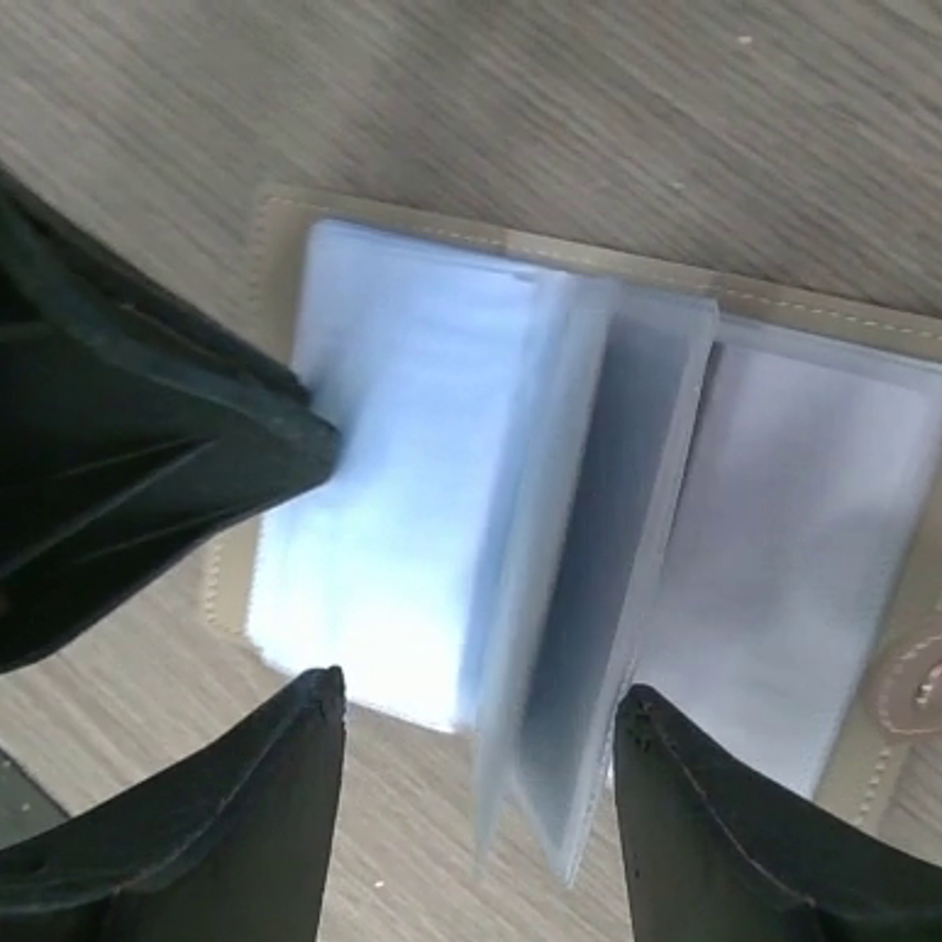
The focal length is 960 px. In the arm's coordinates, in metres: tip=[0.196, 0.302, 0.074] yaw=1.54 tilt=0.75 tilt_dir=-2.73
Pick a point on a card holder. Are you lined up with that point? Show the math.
Card holder: pixel (843, 440)
Where the gripper would land, going straight down: (578, 620)
Error right in the picture ≈ 0.050 m
Error up in the picture ≈ 0.040 m
Picture right, in the arm's axes = (cos(yaw), sin(yaw)) = (cos(1.54), sin(1.54)) = (0.031, 1.000)
Picture up, in the arm's axes = (-sin(yaw), cos(yaw)) = (-1.000, 0.031)
Move = error right × picture right + error up × picture up = 0.050 × (0.031, 1.000) + 0.040 × (-1.000, 0.031) = (-0.038, 0.051) m
Goal = tip + move = (0.196, 0.302) + (-0.038, 0.051) = (0.158, 0.353) m
Distance to move = √((-0.038)² + 0.051²) = 0.064 m
Lined up (within 0.02 m)? 0.064 ≥ 0.02, so no
